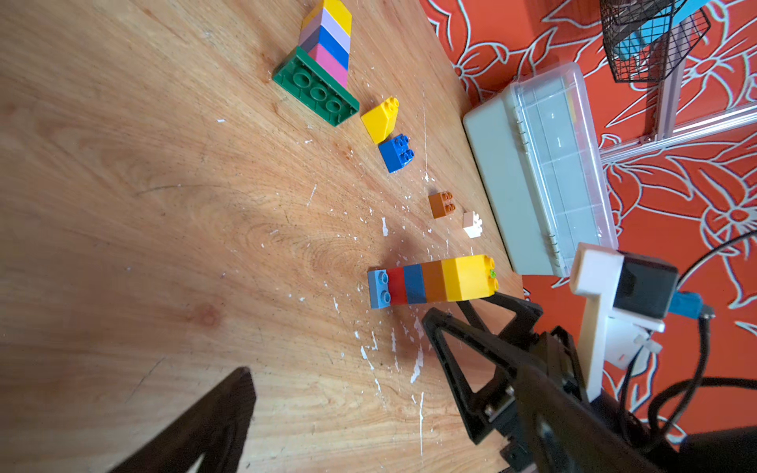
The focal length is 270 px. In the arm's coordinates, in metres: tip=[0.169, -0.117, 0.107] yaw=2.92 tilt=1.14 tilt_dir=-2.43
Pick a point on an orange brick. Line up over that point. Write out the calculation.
Orange brick: pixel (432, 270)
Spot straight below the gripper: (248, 361)
Error right in the picture ≈ 0.115 m
Error up in the picture ≈ 0.061 m
Picture right, in the arm's axes = (cos(yaw), sin(yaw)) = (cos(2.92), sin(2.92)) = (-0.976, 0.220)
Picture up, in the arm's axes = (-sin(yaw), cos(yaw)) = (-0.220, -0.976)
Move = error right × picture right + error up × picture up = 0.115 × (-0.976, 0.220) + 0.061 × (-0.220, -0.976) = (-0.126, -0.034) m
Goal = tip + move = (0.169, -0.117) + (-0.126, -0.034) = (0.043, -0.151) m
Length of the move = √((-0.126)² + (-0.034)²) = 0.131 m
Already lined up (within 0.02 m)? 0.131 ≥ 0.02, so no
